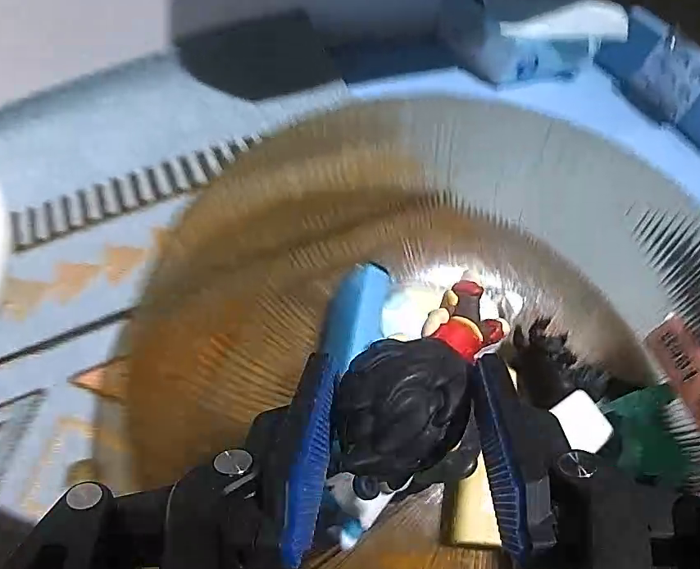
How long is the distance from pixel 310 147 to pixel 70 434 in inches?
6.16

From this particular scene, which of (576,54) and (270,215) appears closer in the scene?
(270,215)

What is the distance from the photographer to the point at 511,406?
0.321 feet

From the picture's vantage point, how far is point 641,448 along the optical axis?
0.561 feet

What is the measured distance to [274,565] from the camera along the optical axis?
70 mm

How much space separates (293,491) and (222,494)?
0.012 meters

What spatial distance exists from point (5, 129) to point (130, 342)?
232mm

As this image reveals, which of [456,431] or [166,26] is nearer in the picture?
[456,431]

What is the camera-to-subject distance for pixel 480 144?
24.8 cm

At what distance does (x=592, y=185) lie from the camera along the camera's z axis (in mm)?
241

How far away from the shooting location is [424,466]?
0.115 meters

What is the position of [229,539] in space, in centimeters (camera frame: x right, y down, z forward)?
(-1.9, 3.9, 6.8)

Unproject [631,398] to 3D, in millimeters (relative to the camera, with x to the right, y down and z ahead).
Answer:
(114, 50, 180)

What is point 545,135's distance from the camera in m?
0.237

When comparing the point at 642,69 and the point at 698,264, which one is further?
the point at 642,69

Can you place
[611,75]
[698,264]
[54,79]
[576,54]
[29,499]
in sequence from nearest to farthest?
[29,499], [698,264], [54,79], [576,54], [611,75]

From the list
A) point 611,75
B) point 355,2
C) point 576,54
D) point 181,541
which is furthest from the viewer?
point 611,75

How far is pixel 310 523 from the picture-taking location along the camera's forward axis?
81 mm

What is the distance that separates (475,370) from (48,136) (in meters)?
0.285

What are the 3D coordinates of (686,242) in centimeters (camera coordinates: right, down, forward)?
(17.2, -1.9, 21.6)

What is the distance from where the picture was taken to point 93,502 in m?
0.071

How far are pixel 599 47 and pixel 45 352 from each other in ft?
1.762
